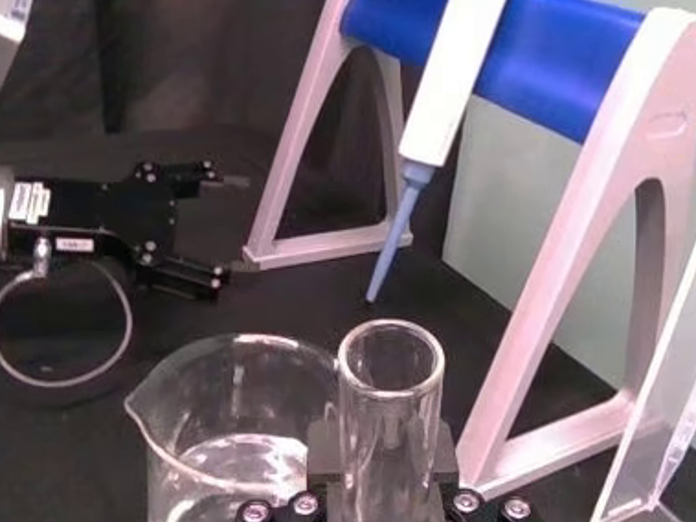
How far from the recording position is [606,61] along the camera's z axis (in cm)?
35.9

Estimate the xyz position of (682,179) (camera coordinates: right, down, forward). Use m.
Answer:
(0.174, -0.043, 0.380)

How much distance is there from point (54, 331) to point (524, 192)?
25.91 inches

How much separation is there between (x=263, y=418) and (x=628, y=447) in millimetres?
192

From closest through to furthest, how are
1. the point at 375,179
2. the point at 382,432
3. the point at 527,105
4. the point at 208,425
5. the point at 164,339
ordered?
the point at 382,432, the point at 208,425, the point at 527,105, the point at 164,339, the point at 375,179

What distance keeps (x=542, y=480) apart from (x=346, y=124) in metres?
0.64

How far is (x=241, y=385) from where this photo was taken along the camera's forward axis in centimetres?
34.6

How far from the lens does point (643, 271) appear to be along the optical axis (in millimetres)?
426

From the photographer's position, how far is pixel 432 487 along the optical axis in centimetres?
14.6

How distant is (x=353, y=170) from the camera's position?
1038mm

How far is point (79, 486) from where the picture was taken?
400 millimetres

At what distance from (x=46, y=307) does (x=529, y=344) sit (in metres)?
0.35

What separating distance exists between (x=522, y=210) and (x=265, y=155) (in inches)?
14.36

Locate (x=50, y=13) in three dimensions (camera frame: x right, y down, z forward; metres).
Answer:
(-0.320, -0.265, 0.747)

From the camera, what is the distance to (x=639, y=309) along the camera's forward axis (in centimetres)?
44.4

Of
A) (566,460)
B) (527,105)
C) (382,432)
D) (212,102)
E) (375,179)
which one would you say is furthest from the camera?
(375,179)

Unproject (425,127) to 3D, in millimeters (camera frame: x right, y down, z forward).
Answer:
(45, -79, 423)

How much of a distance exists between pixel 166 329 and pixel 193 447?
19.3 centimetres

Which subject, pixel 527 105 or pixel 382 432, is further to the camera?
pixel 527 105

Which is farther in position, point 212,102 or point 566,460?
point 212,102

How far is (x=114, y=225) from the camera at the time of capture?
0.43 m

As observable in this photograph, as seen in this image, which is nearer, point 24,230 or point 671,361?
point 671,361

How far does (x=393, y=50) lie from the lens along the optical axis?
0.49 m
